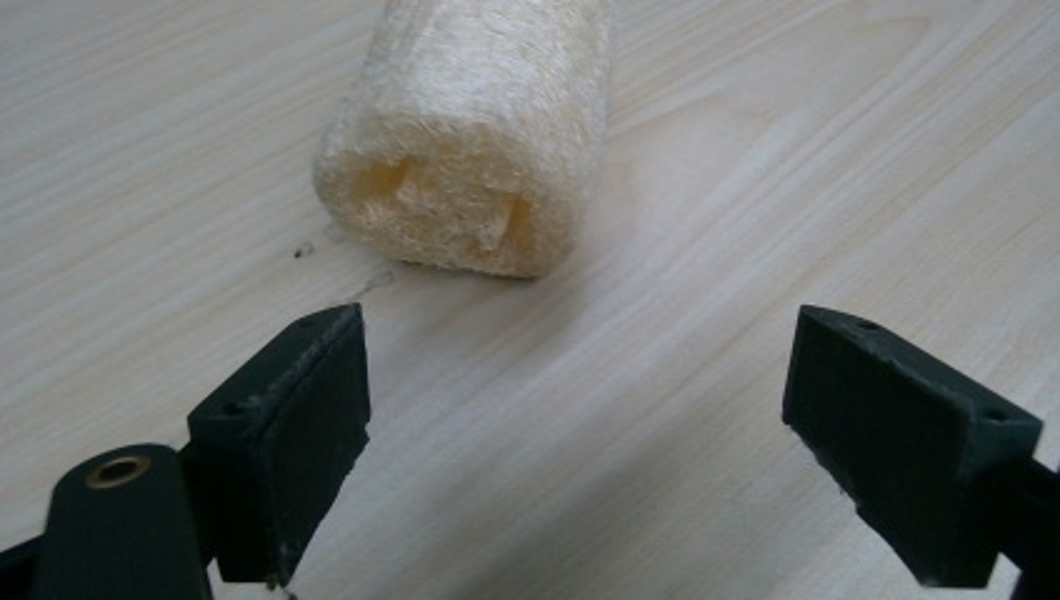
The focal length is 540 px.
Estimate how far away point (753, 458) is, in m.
0.131
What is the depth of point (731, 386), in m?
0.139
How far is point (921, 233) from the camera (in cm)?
15.8
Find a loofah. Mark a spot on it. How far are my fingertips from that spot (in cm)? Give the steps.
Where the fingertips would meet: pixel (576, 336), depth: about 11.4 cm
Loofah: pixel (476, 123), depth: about 9.9 cm
Ahead = object depth - fingertip depth = 9.9 - 11.4 = -1.5 cm
Right of the fingertips: about -1.9 cm
Down from the fingertips: about -4.0 cm
Straight-line distance = sqrt(ahead^2 + right^2 + down^2) = sqrt((-1.5)^2 + (-1.9)^2 + (-4.0)^2) = 4.7 cm
